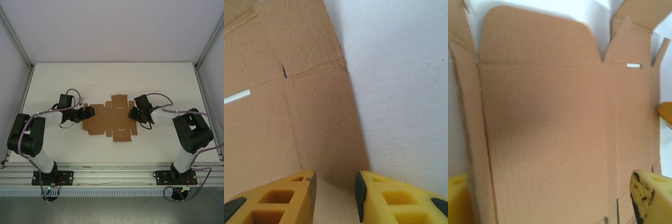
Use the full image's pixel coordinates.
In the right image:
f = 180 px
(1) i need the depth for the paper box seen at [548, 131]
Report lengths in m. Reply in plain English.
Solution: The paper box seen at [548, 131] lies at roughly 0.129 metres from the camera.
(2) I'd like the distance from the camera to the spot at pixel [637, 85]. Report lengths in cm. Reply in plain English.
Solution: From where the picture was taken, the spot at pixel [637, 85] is about 22.7 centimetres away.
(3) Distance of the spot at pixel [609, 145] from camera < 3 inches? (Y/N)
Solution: N
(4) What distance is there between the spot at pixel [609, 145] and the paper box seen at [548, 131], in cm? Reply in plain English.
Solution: As the crow flies, the spot at pixel [609, 145] to the paper box seen at [548, 131] is 8.2 centimetres.
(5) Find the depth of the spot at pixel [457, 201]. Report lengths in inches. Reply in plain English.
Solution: In camera coordinates, the spot at pixel [457, 201] has a depth of 2.8 inches.
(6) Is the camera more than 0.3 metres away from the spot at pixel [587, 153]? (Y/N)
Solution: N
